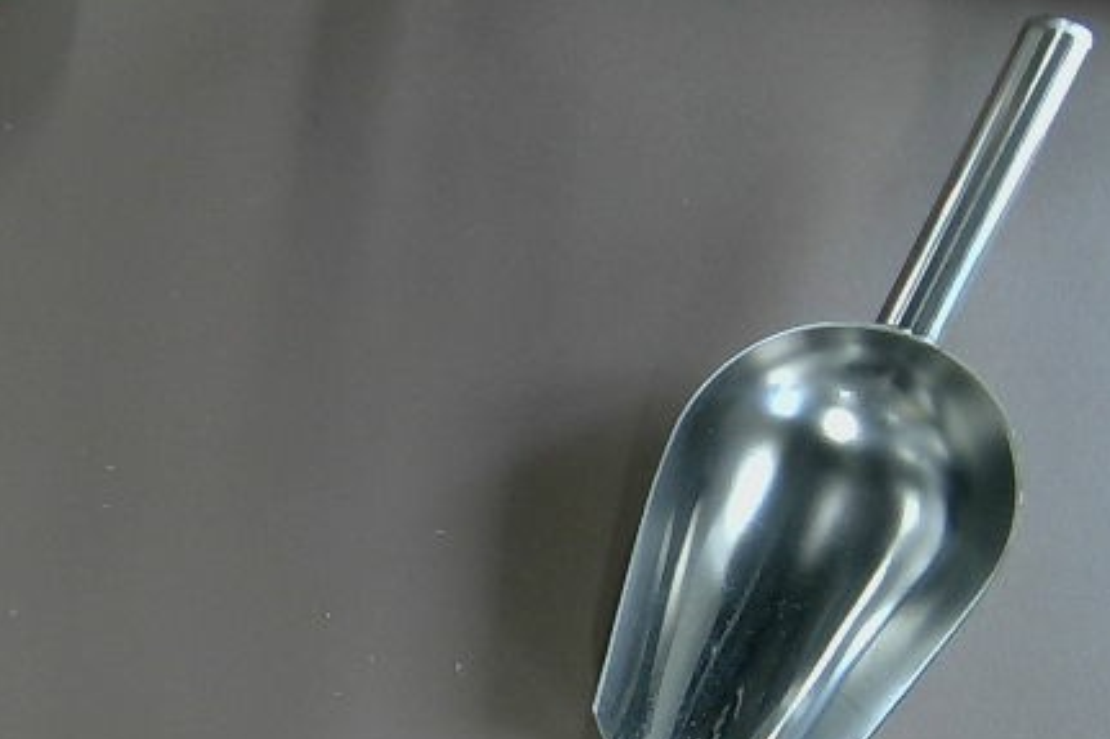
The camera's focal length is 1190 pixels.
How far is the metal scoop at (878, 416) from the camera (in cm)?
32.7
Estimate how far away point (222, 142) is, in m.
0.380
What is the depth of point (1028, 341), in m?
0.370
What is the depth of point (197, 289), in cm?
37.8
